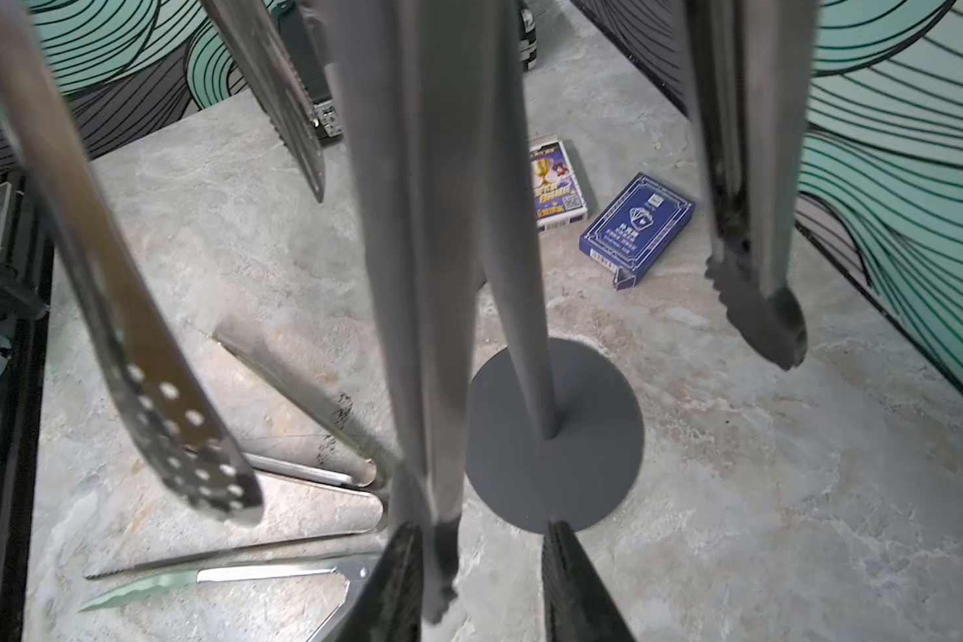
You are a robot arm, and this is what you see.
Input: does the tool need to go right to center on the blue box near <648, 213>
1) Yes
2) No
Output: 1
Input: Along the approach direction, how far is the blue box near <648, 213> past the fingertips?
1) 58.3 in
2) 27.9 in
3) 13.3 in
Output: 3
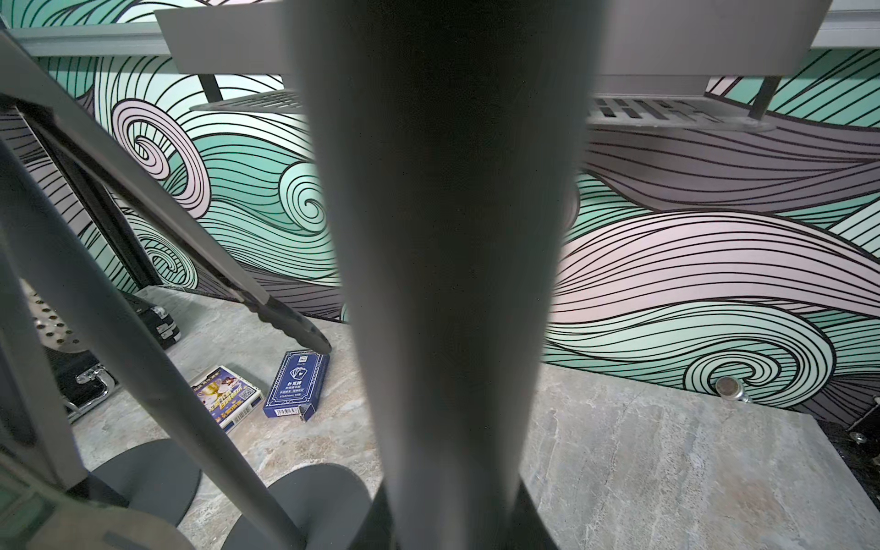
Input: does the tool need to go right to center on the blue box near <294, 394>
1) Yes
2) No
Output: 2
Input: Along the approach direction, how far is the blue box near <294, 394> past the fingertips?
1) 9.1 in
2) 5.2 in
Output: 1
